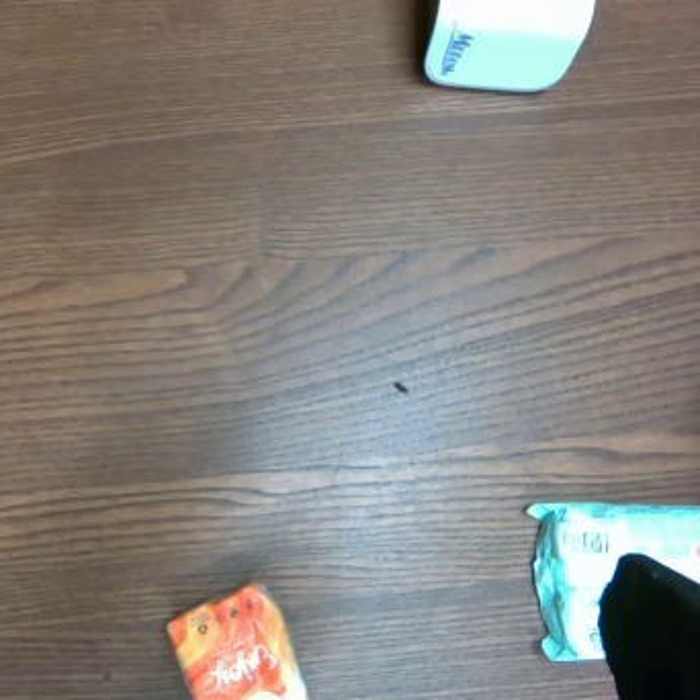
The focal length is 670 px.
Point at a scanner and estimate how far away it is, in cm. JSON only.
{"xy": [504, 31], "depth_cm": 38.4}
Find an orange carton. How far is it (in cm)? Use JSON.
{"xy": [236, 651], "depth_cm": 32.0}
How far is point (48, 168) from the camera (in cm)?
41.0
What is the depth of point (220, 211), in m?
0.406
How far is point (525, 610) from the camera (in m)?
0.355
